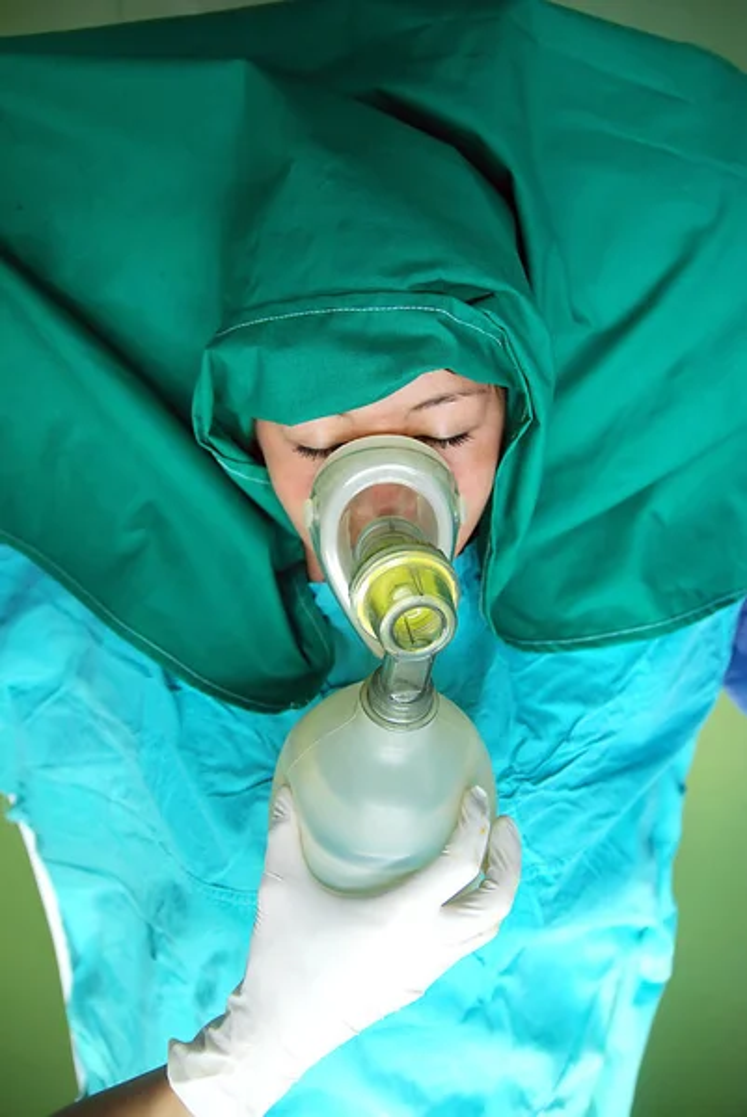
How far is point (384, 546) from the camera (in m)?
0.800
